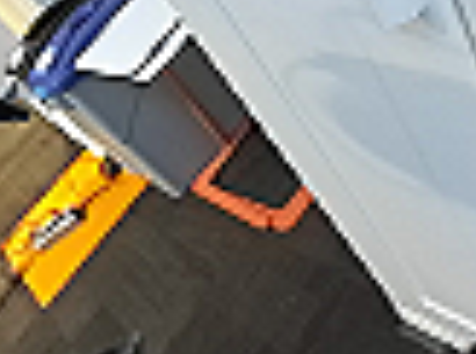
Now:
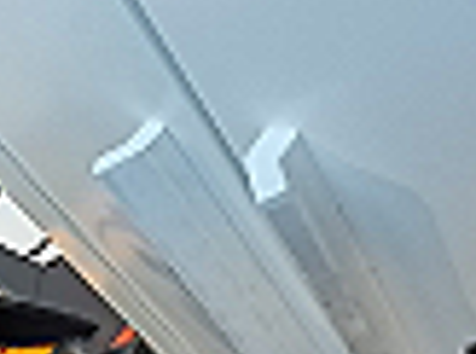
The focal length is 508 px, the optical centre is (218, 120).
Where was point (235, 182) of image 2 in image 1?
out of view
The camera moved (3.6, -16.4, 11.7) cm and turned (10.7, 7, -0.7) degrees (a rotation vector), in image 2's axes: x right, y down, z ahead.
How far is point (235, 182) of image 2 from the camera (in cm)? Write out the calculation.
Same point in image 1: out of view, so can't triangulate
Depth by eye: about 21.2 cm
